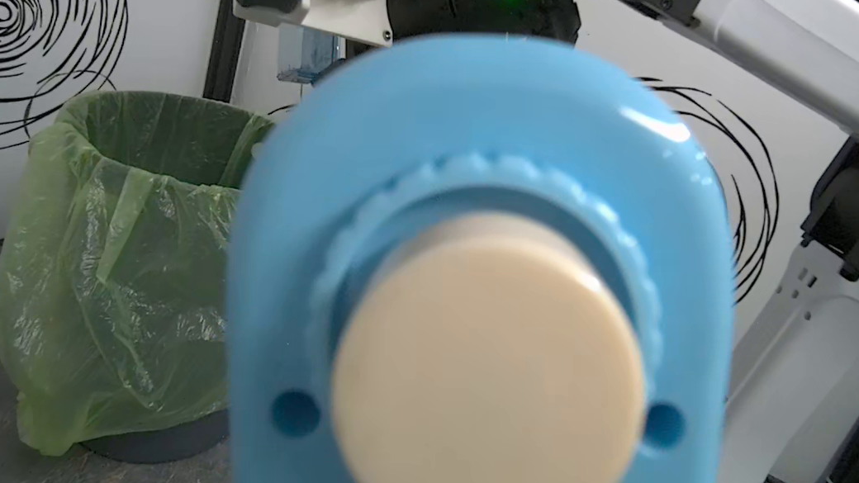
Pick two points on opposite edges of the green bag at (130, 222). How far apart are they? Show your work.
True size ≈ 26.7 cm
Edge pixels: (94, 437), (153, 93)
Size in pixels = √((153 - 94)² + (437 - 93)²) = 349 px
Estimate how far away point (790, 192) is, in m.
0.667
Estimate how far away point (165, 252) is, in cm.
35.1
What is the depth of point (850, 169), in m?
0.393
